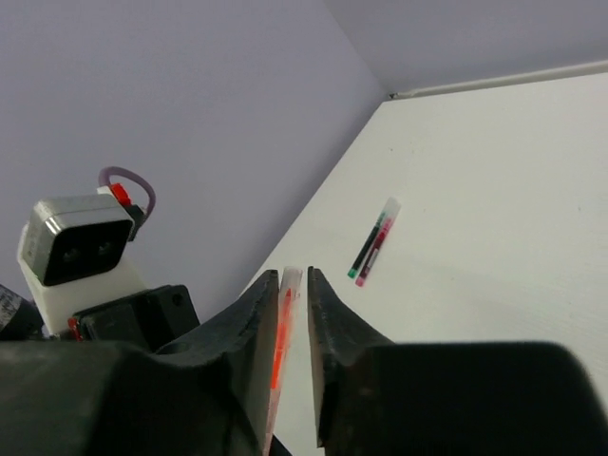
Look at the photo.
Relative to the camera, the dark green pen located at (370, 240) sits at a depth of 55 cm.
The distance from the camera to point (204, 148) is 66 cm.
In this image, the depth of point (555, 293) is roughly 34 cm.
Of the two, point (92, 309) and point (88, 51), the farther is point (88, 51).
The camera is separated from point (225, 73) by 65 cm.
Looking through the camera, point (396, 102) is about 76 cm away.
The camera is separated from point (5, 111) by 51 cm.
